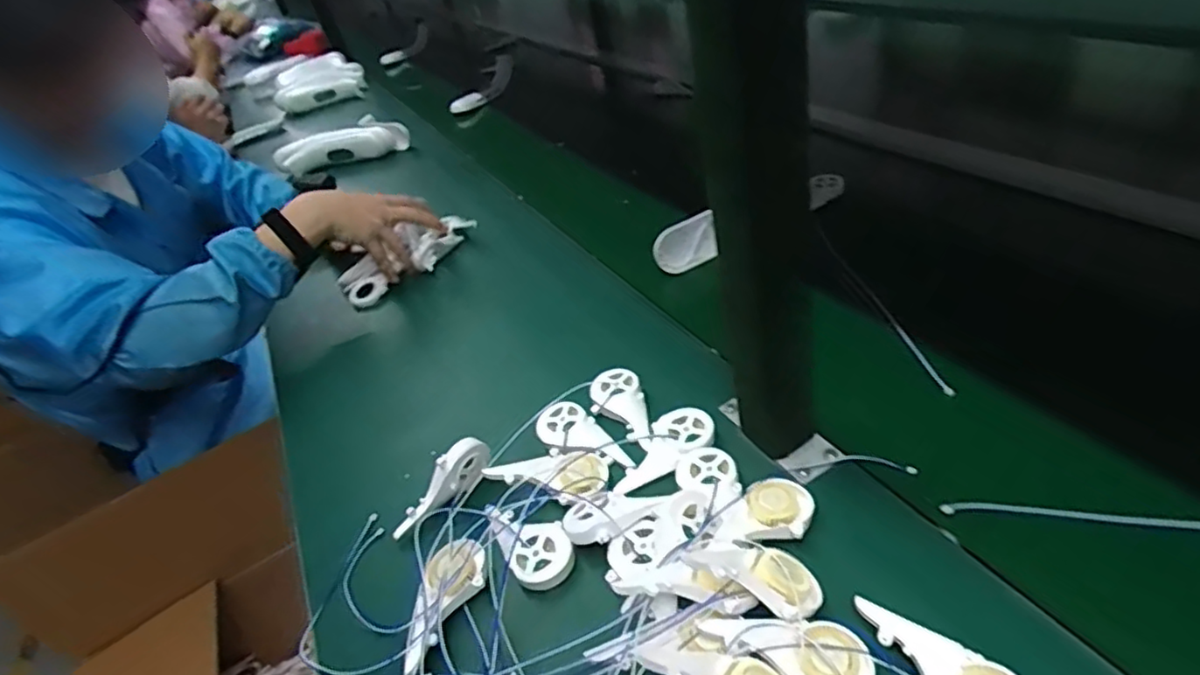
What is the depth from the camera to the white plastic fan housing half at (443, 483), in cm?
50.2
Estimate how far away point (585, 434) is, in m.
0.52
